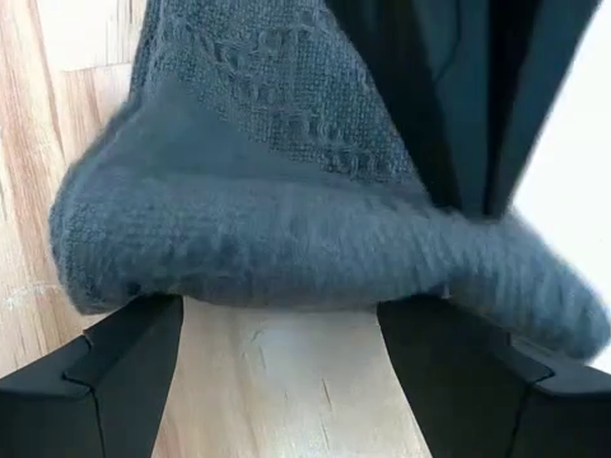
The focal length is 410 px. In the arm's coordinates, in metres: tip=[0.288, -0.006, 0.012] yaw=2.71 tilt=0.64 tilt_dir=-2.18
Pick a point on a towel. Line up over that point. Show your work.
Towel: at (262, 191)
Spot straight below the gripper: (286, 300)
Gap right in the picture ≈ -0.009 m
Gap up in the picture ≈ 0.024 m
Picture right, in the arm's axes = (cos(yaw), sin(yaw)) = (cos(2.71), sin(2.71)) = (-0.908, 0.418)
Picture up, in the arm's axes = (-sin(yaw), cos(yaw)) = (-0.418, -0.908)
Move = gap right × picture right + gap up × picture up = -0.009 × (-0.908, 0.418) + 0.024 × (-0.418, -0.908) = (-0.002, -0.026) m
Target = tip + move = (0.288, -0.006) + (-0.002, -0.026) = (0.286, -0.032) m
Length of the move = √((-0.002)² + (-0.026)²) = 0.026 m
Lined up already (within 0.02 m)? 0.026 ≥ 0.02, so no
